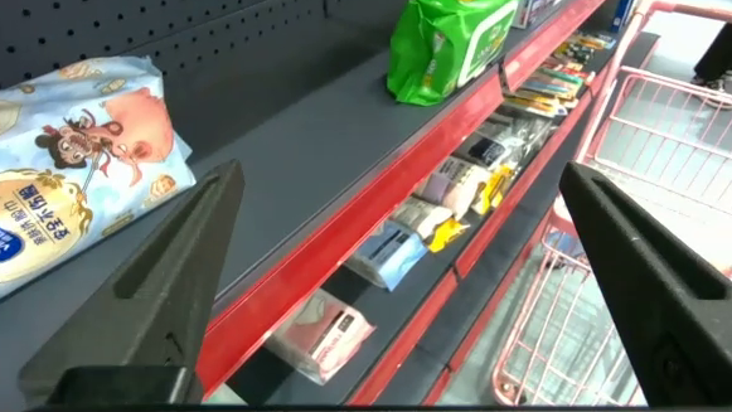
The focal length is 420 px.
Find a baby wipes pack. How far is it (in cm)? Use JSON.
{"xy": [58, 185], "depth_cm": 27.8}
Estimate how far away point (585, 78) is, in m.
1.324
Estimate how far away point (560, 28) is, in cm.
67.6
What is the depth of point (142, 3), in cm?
46.6
